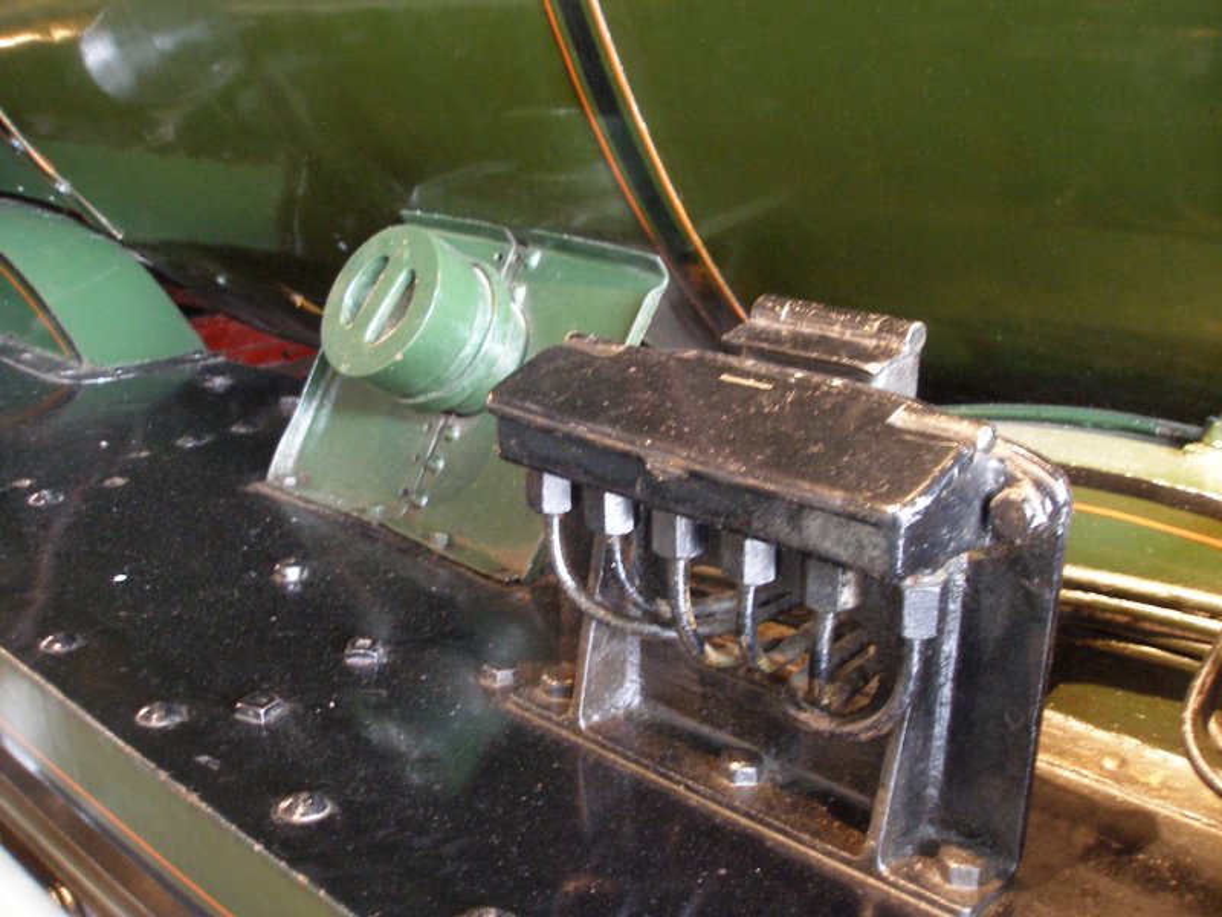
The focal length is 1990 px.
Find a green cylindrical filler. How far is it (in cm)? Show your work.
Pixel: (423, 321)
Edge pixels: (335, 283), (520, 364)
Apparent size = √((520 - 335)² + (364 - 283)²) = 202 px
Actual size ≈ 16.0 cm
Depth = focal length · actual size / apparent size = 1990 · 16.0 / 202 = 157.6 cm
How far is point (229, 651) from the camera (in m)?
1.44
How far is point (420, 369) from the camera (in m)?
1.56
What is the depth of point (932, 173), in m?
1.32
